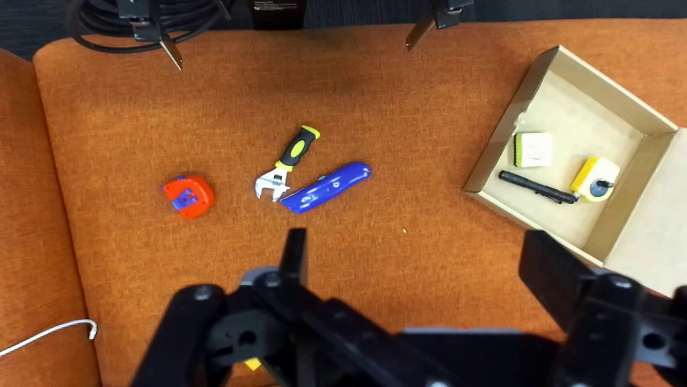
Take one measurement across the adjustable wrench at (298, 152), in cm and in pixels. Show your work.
Actual size ≈ 10.8 cm
Edge pixels: (269, 188), (317, 131)
Size in the image = √((317 − 269)² + (188 − 131)²) = 75 px
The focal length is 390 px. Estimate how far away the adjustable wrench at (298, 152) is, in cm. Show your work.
Distance = focal length × actual size / size in the image = 390 × 10.8 / 75 = 56.2 cm
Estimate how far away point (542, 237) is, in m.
0.147
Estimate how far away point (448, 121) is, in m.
0.610
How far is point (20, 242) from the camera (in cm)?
48.7
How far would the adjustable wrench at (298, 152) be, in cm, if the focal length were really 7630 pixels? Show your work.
Distance = focal length × actual size / size in the image = 7630 × 10.8 / 75 = 1098.7 cm
